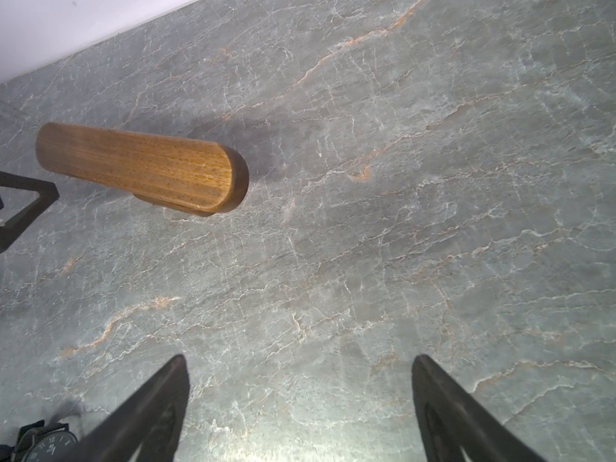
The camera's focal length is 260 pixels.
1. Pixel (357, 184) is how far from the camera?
24.1 centimetres.
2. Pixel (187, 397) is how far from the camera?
9.8 centimetres.
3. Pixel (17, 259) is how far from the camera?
35.2 centimetres.
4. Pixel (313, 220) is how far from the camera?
24.5 centimetres.
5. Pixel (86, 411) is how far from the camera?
26.6 centimetres.
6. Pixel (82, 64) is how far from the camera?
42.3 centimetres.
